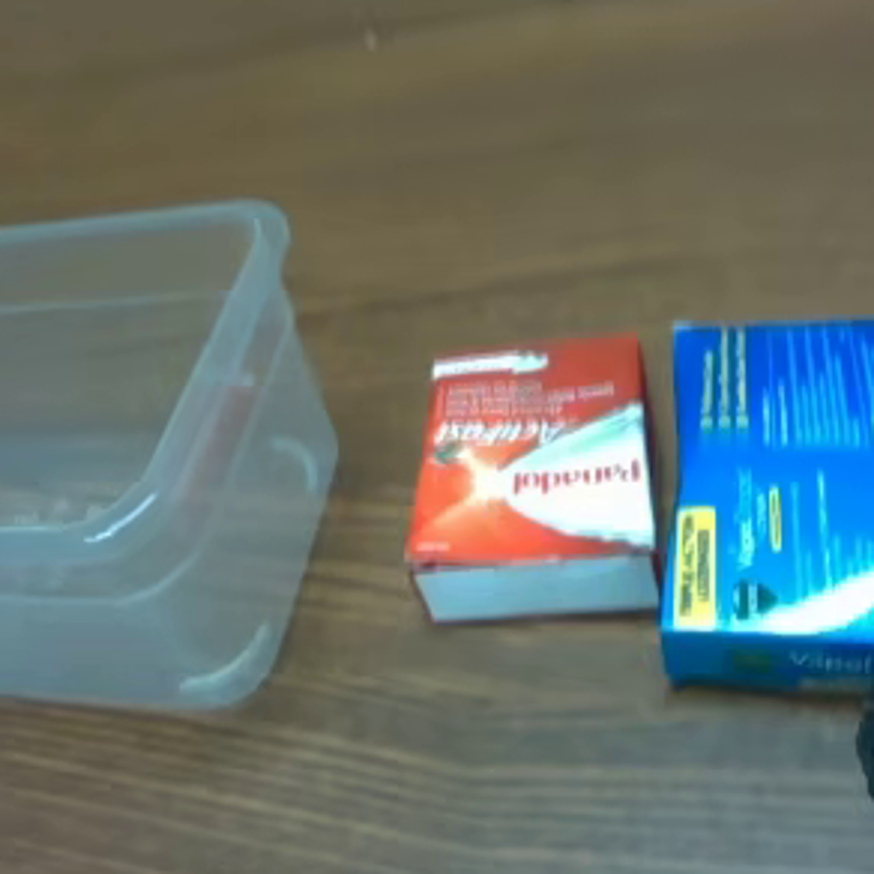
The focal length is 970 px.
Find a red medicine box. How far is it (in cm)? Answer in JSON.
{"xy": [534, 528], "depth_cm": 27.5}
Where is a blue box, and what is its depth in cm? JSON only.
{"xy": [833, 558], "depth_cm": 24.1}
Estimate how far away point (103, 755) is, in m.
0.292
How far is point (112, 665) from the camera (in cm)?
27.9
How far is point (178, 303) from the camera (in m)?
0.341
